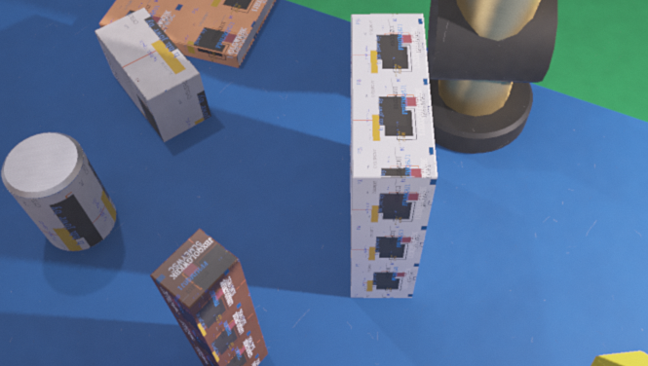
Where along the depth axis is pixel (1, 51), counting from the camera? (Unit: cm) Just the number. 83.5
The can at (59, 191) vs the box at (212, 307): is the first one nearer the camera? Nope.
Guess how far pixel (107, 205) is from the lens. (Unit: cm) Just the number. 66.4
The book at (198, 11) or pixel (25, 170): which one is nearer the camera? pixel (25, 170)
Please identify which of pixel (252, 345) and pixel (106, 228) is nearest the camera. pixel (252, 345)
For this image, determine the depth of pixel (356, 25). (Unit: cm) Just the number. 54.2
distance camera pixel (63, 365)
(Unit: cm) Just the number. 60.6
